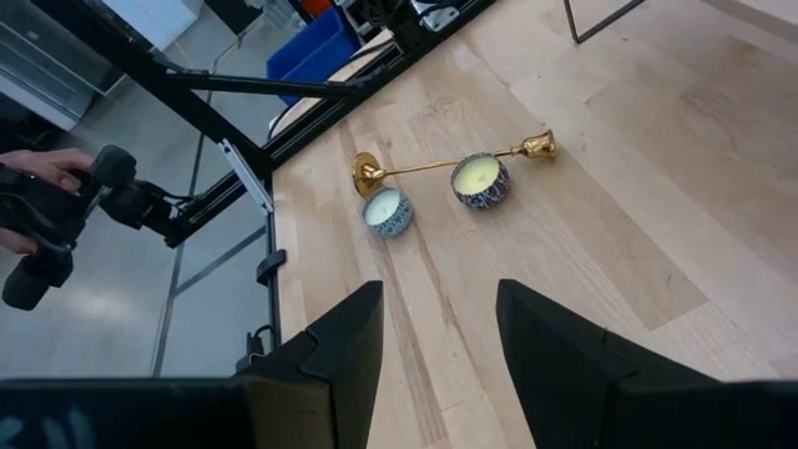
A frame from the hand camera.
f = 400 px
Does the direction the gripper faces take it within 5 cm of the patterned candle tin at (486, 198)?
no
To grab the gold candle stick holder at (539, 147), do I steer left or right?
Hmm, right.
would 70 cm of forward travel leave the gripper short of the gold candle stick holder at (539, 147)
no
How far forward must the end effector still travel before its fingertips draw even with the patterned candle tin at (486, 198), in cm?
32.2 cm forward.
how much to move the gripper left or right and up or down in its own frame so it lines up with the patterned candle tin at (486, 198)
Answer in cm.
The gripper should go 8.1 cm right and 6.8 cm down.
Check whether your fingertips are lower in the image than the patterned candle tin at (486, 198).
Yes.
